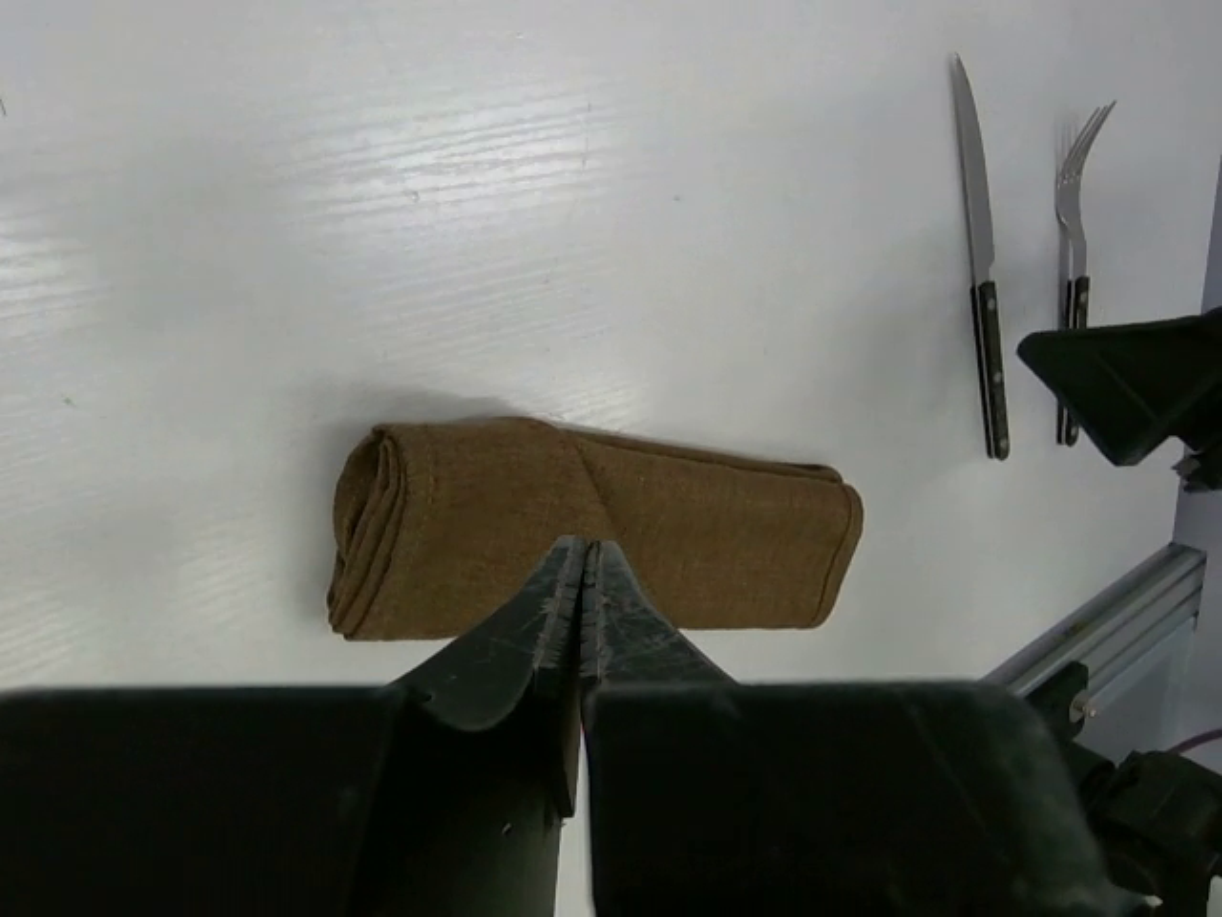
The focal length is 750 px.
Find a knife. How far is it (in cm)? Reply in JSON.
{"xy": [986, 319], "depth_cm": 42.4}
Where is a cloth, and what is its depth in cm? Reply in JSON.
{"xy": [451, 511], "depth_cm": 24.6}
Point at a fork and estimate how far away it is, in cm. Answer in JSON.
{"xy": [1075, 310], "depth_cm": 46.8}
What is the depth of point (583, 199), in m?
0.284
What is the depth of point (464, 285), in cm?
26.7
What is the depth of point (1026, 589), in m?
0.535
